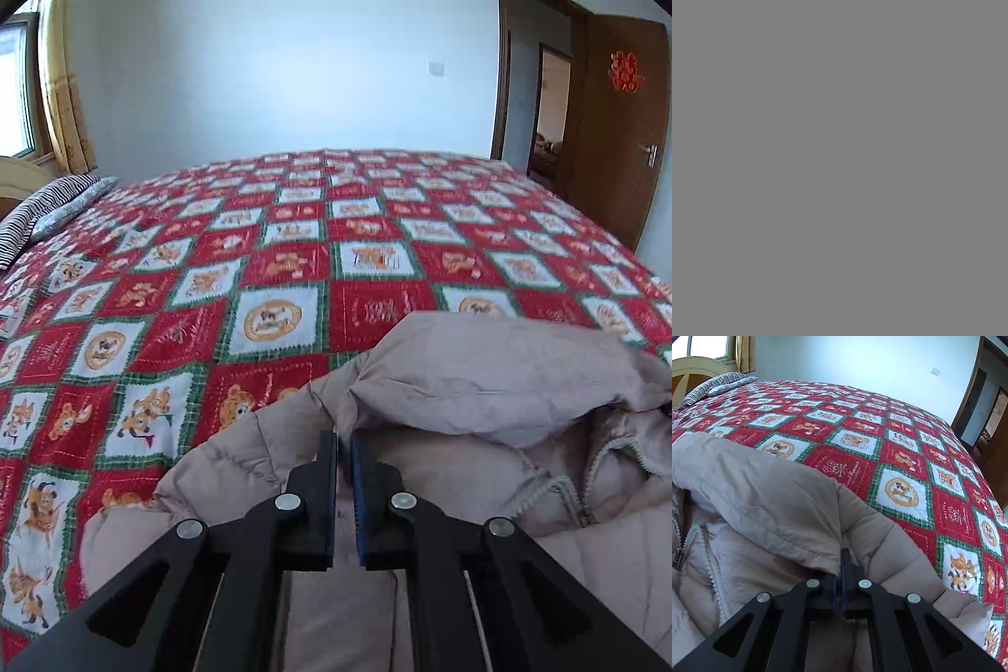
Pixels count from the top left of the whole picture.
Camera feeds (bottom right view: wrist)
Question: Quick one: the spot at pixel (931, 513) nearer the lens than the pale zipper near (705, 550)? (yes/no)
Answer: no

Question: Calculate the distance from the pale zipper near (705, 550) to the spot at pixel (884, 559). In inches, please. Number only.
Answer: 5.8

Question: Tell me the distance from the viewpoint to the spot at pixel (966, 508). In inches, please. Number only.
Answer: 8.2

